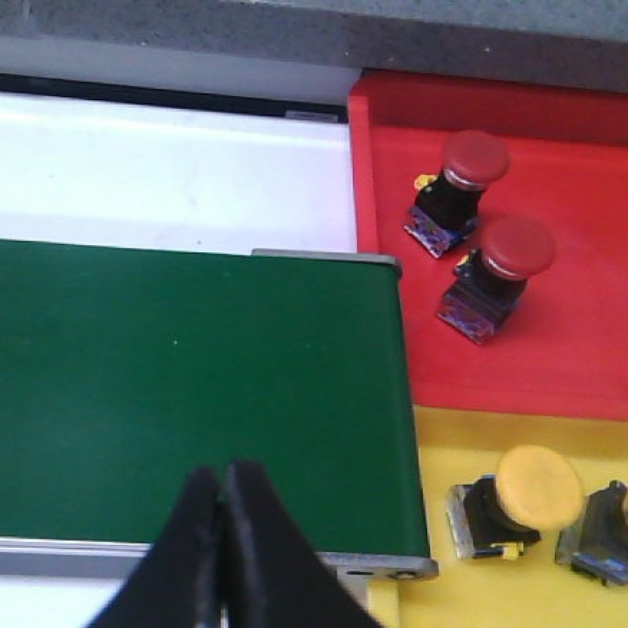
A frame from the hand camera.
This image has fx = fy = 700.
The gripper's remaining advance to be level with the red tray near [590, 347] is 29.6 cm.
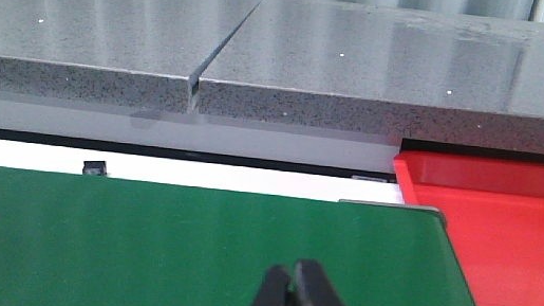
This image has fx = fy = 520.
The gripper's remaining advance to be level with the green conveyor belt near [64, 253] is 16.2 cm.
